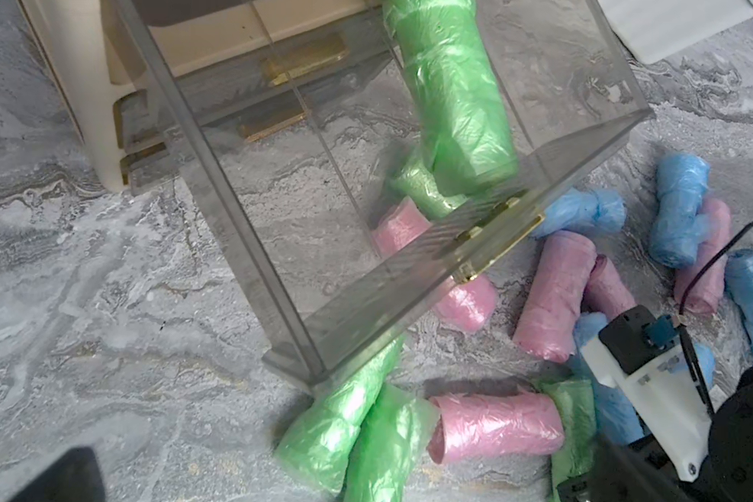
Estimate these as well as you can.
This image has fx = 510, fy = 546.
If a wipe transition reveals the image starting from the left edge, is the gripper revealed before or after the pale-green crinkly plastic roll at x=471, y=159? before
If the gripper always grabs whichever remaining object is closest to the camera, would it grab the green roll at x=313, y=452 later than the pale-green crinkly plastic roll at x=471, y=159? yes
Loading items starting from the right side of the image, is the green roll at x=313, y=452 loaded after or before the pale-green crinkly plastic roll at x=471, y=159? after
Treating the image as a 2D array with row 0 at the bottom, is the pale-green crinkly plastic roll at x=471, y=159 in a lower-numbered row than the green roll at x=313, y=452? no
